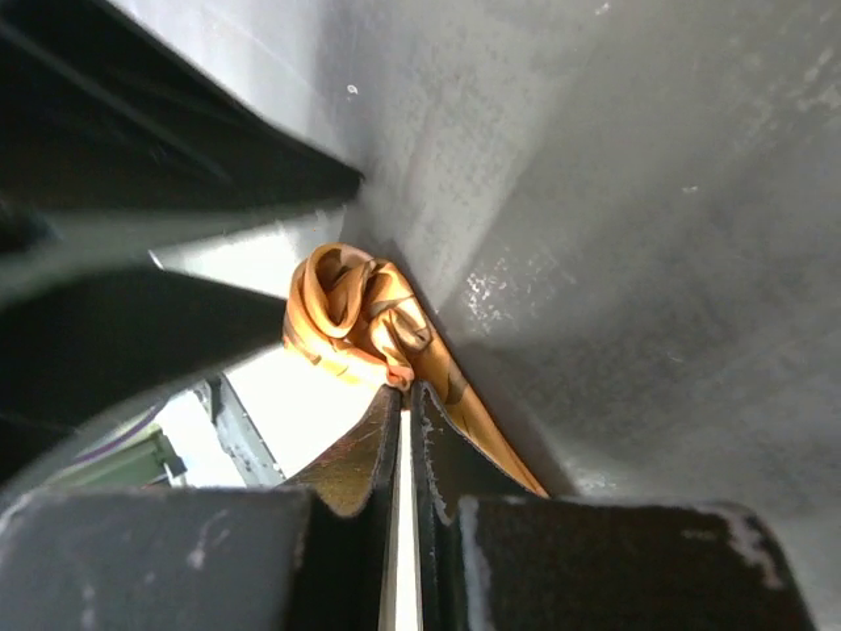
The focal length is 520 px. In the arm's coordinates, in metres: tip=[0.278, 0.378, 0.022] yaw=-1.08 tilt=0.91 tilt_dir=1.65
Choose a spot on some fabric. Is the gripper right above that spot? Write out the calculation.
Fabric: pixel (358, 321)
Where the gripper would land: (427, 378)
Gap right in the picture ≈ -0.013 m
Gap up in the picture ≈ 0.020 m
Picture right, in the arm's axes = (cos(yaw), sin(yaw)) = (cos(-1.08), sin(-1.08)) = (0.471, -0.882)
Picture up, in the arm's axes = (-sin(yaw), cos(yaw)) = (0.882, 0.471)
Move = gap right × picture right + gap up × picture up = -0.013 × (0.471, -0.882) + 0.020 × (0.882, 0.471) = (0.012, 0.021) m
New position = tip + move = (0.278, 0.378) + (0.012, 0.021) = (0.290, 0.399) m
Length of the move = √(0.012² + 0.021²) = 0.024 m
Lined up (within 0.02 m)? 0.024 ≥ 0.02, so no
